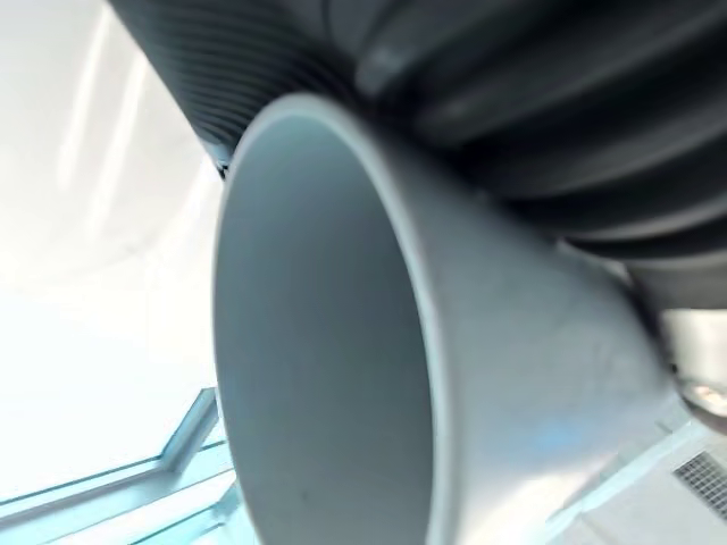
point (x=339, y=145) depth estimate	78 mm.
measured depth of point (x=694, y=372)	77 mm.
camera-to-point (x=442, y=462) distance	45 mm.
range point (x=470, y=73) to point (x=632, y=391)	72 mm.
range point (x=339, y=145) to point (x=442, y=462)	66 mm.
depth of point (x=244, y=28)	66 mm.
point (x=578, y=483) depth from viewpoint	68 mm.
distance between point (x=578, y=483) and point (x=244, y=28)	111 mm.
